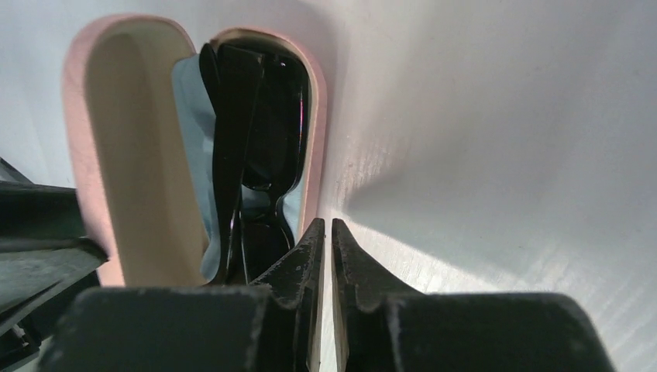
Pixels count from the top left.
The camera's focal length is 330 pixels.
[request] How much more must the gripper move forward for its fingers to be level with the light-blue cloth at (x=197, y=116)?
[reply] Roughly 0.026 metres
[request] The light-blue cloth, relative to the gripper: left side or right side?
[reply] Left
